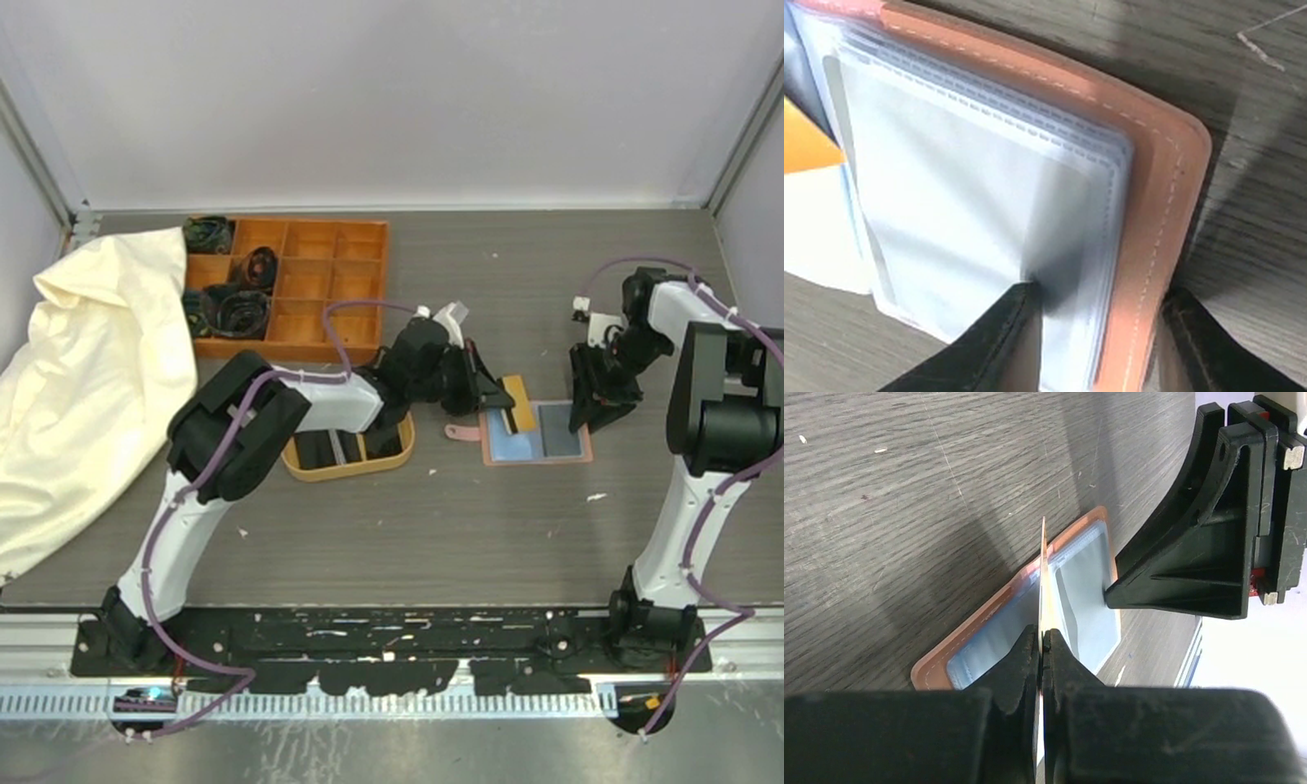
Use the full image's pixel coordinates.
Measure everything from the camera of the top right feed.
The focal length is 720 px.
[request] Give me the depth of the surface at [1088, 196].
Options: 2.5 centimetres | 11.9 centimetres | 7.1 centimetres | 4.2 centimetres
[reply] 11.9 centimetres
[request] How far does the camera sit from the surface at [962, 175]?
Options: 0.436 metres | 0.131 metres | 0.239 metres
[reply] 0.131 metres
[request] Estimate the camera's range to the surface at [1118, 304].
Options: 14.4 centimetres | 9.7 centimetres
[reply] 14.4 centimetres
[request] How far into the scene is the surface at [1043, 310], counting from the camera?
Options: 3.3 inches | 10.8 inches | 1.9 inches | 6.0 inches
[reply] 6.0 inches
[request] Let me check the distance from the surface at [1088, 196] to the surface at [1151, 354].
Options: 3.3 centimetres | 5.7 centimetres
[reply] 5.7 centimetres
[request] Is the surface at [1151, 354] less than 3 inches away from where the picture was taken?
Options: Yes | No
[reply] No
